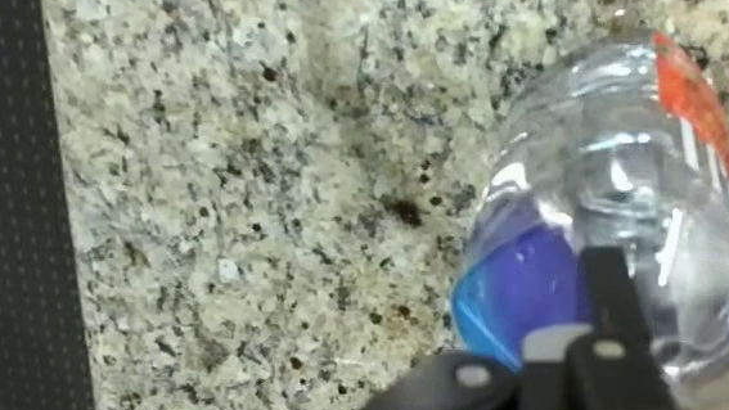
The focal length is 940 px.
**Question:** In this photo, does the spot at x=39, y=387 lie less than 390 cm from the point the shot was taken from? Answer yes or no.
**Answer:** yes

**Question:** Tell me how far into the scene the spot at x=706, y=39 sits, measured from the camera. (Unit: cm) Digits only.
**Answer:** 29

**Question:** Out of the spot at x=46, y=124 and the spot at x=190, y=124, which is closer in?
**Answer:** spot at x=190, y=124

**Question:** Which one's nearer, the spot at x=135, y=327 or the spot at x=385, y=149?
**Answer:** spot at x=385, y=149

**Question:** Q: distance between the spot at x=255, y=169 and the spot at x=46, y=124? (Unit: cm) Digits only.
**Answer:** 113

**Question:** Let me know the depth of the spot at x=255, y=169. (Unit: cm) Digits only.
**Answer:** 35

